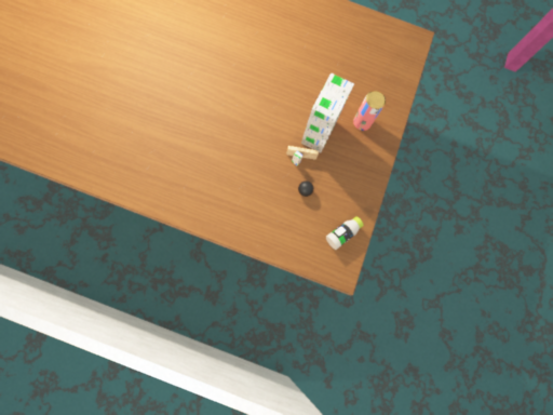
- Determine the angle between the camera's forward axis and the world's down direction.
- Approximately 16°.
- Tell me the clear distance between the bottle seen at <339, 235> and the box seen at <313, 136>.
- Approximately 20.9 cm.
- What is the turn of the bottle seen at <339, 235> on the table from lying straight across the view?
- Approximately 37°.
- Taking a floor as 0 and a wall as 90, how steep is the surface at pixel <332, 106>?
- Approximately 0°.
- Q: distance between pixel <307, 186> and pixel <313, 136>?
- Approximately 13.5 cm.
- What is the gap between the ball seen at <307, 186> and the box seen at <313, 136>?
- Approximately 10.2 cm.
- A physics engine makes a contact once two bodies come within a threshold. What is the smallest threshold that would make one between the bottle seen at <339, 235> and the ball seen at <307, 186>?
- Approximately 11.3 cm.
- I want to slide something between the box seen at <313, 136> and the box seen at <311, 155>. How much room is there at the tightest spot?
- Approximately 1.5 cm.
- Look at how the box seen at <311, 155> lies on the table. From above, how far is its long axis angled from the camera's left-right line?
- Approximately 8°.
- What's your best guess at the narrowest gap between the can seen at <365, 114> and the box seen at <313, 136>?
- Approximately 4.9 cm.
